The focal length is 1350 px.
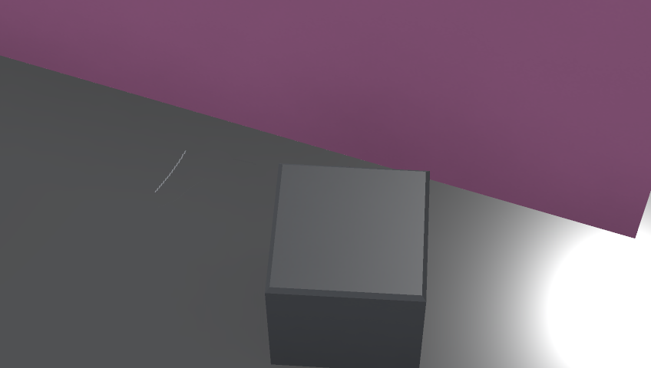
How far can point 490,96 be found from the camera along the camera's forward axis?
0.34 m

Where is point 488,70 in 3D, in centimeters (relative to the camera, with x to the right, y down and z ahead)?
(4.1, -2.9, 33.7)

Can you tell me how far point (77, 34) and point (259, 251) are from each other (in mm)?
83

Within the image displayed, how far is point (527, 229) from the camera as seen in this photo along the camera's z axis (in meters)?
0.37

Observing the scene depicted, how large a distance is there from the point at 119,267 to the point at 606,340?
131 mm

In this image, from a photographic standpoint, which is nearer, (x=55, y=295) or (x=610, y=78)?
(x=610, y=78)

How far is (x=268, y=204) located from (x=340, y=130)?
29 millimetres

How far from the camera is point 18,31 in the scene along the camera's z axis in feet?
1.30

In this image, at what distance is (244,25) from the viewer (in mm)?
357

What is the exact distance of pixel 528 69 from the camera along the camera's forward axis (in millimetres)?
332

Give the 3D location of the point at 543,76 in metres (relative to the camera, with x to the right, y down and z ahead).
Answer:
(0.054, -0.027, 0.332)

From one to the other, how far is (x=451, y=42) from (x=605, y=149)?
49mm

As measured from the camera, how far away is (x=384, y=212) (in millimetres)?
330

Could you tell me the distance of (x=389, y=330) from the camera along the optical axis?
1.080 ft

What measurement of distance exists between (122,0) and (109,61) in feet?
0.10

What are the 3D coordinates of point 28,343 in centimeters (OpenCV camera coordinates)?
(-7.8, 4.2, 35.3)

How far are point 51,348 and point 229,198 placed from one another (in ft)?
0.21

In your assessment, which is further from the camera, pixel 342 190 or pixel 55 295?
pixel 55 295

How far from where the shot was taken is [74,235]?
373 mm

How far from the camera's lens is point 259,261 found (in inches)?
14.46
